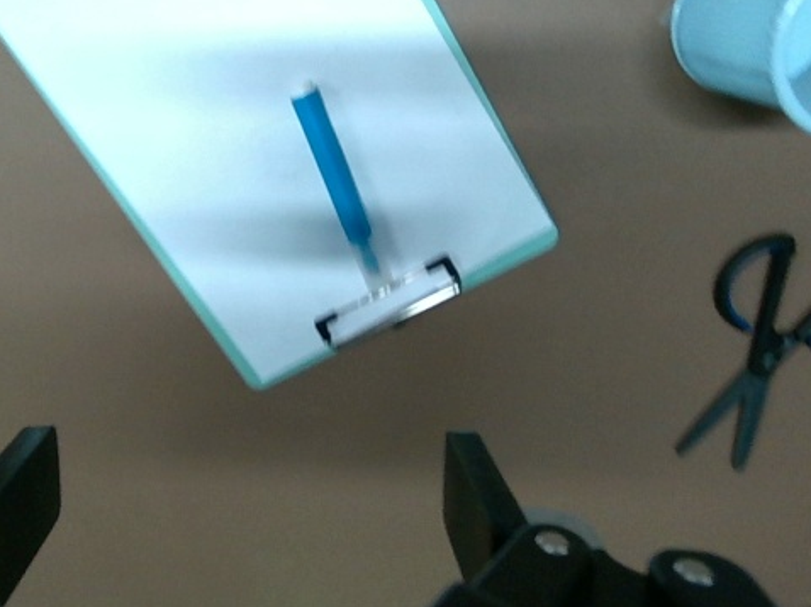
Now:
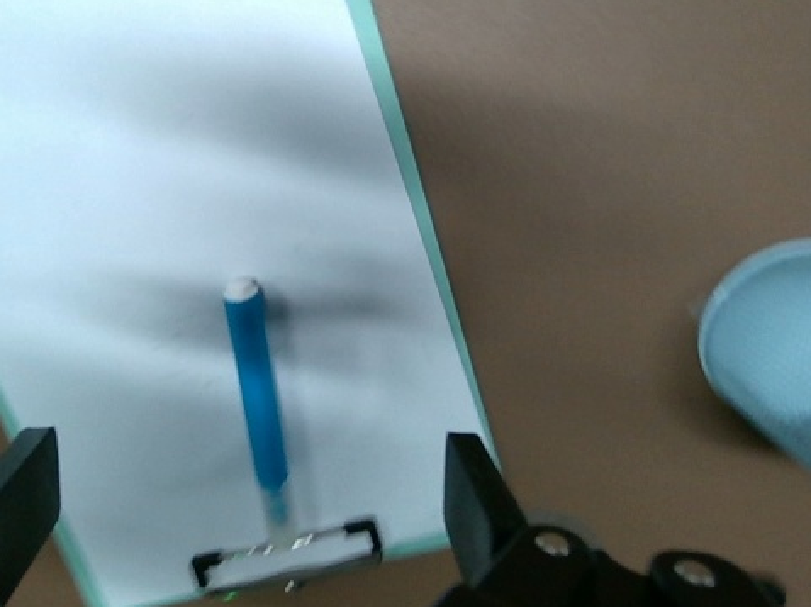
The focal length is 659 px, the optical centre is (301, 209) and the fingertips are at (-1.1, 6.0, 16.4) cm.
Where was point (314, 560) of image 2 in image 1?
[408, 299]
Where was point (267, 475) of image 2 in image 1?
[354, 233]
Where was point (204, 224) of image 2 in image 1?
[263, 47]
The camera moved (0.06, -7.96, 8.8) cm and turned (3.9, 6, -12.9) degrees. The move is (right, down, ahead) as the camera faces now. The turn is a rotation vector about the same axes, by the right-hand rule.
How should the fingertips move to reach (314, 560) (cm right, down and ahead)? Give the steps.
In image 1: (408, 299)
Lens distortion: small
With the camera's turn undone = (408, 299) rotated by (-3.9, -6, 12.9) degrees = (312, 358)
Disparity in y = 358 - 560 = -202 px
Pixels from centre = 358 - 209 = 149 px
Depth = (focal length * move down - pixels from centre * move ahead) / disparity = (659 * (-7.96) - 149 * 8.8) / (-202) = (-5245.64 - 1311.2) / (-202) = -6556.84 / (-202) = 32.5 cm
Right of the camera: about 0.7 cm
Down from the camera: about 17.5 cm
Offset = (right, down, depth) - fingertips = (0.7, 17.5, 32.5) - (-1.1, 6.0, 16.4) = (1.8, 11.5, 16.1) cm
If I closed now, would that point be between the fingertips? no
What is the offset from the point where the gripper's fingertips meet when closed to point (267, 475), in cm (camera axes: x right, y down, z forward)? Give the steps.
In image 1: (354, 233)
Lens distortion: small
With the camera's turn undone = (354, 233) rotated by (-3.9, -6, 12.9) degrees = (274, 281)
Disparity in y = 281 - 475 = -194 px
Pixels from centre = 281 - 209 = 72 px
Depth = (focal length * move down - pixels from centre * move ahead) / disparity = (659 * (-7.96) - 72 * 8.8) / (-194) = (-5245.64 - 633.6) / (-194) = -5879.24 / (-194) = 30.3 cm
Right of the camera = (x - centre x) * depth / focal length = (267 - 301) * 30.3 / 659 = -1.6 cm
Down from the camera = (y - centre y) * depth / focal length = (475 - 209) * 30.3 / 659 = 12.2 cm
Offset = (right, down, depth) - fingertips = (-1.6, 12.2, 30.3) - (-1.1, 6.0, 16.4) = (-0.5, 6.2, 13.9) cm
If I closed now, would that point be between the fingertips? no
